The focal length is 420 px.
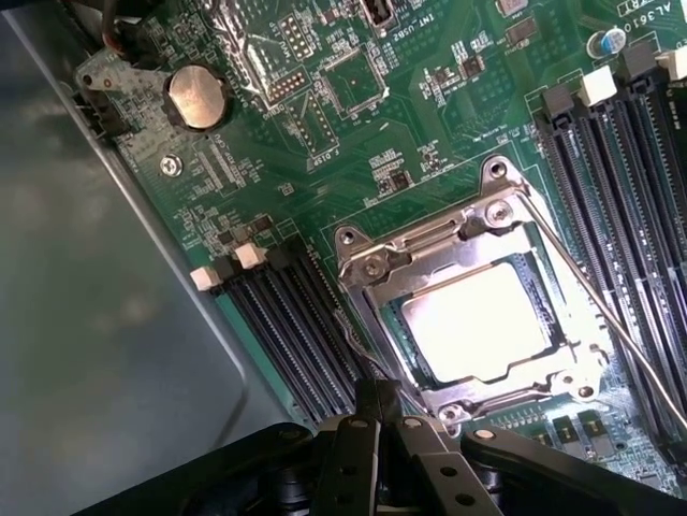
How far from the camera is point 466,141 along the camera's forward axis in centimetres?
13.7

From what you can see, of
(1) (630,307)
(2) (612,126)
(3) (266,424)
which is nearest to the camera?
(2) (612,126)

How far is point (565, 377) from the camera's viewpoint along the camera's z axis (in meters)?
0.16

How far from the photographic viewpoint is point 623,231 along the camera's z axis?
0.14m

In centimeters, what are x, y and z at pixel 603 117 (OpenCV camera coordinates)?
(7.8, -4.3, 12.5)

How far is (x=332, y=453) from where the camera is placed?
9.2cm

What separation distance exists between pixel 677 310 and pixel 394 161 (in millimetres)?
110

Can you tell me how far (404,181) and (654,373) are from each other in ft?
0.38

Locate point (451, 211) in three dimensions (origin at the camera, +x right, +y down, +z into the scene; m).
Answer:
(0.037, -0.017, 0.143)

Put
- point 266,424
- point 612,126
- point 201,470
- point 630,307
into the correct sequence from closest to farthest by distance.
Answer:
1. point 201,470
2. point 612,126
3. point 630,307
4. point 266,424

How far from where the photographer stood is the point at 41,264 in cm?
11.9

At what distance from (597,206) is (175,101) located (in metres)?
0.14

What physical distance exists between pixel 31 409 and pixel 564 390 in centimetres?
17.2

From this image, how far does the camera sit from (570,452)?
6.73 inches

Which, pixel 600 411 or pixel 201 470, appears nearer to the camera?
pixel 201 470

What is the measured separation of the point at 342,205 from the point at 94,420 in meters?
0.10

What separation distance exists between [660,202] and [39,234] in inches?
7.42

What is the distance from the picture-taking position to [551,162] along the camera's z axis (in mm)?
135

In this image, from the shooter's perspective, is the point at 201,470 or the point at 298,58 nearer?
the point at 201,470

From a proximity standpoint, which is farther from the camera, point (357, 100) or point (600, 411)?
point (600, 411)

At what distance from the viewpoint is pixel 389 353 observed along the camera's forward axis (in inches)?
6.61

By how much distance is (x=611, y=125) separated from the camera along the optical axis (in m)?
0.12

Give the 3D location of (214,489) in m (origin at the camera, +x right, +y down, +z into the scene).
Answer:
(-0.025, 0.044, 0.082)
